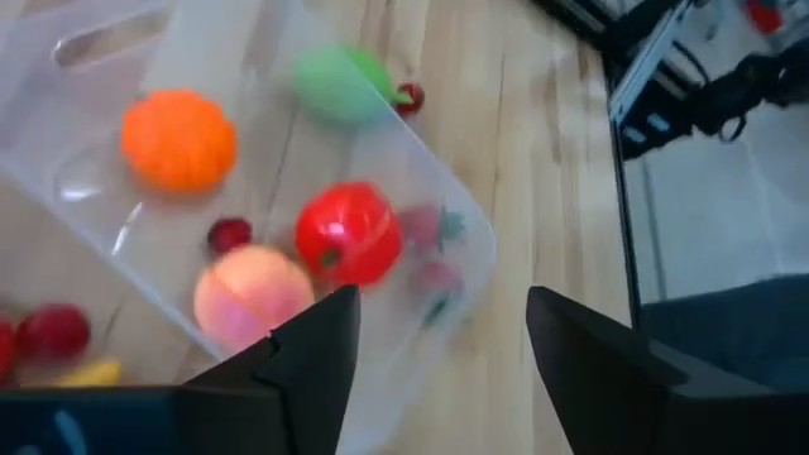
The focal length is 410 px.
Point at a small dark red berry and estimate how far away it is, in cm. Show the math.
Pixel: (228, 234)
Endpoints: (207, 243), (249, 224)
Span in the image = sqrt((249 - 207)^2 + (243 - 224)^2) = 46 px
True span: about 2.3 cm
Distance = focal length * true span / span in the image = 410 * 2.3 / 46 = 20.5 cm
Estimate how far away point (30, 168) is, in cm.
19.1
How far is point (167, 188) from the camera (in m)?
0.200
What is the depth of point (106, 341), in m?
0.186
